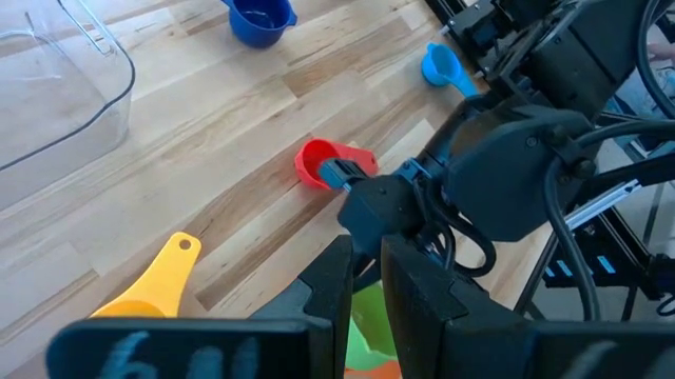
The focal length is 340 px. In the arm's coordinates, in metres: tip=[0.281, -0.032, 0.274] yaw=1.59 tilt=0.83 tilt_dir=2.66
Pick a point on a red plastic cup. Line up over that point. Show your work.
Red plastic cup: at (320, 148)
Where the gripper would land: (221, 297)
Offset right in the picture: about 0.094 m
Offset up in the picture: about 0.179 m
Picture right, in the arm's axes = (cos(yaw), sin(yaw)) = (cos(1.59), sin(1.59)) = (-0.019, 1.000)
Picture up, in the arm's axes = (-sin(yaw), cos(yaw)) = (-1.000, -0.019)
Move = offset right * picture right + offset up * picture up = 0.094 * (-0.019, 1.000) + 0.179 * (-1.000, -0.019) = (-0.181, 0.091) m
New position = tip + move = (0.281, -0.032) + (-0.181, 0.091) = (0.100, 0.059) m
Length of the move = sqrt((-0.181)^2 + 0.091^2) = 0.203 m
Lined up already (within 0.02 m)? 0.203 >= 0.02, so no
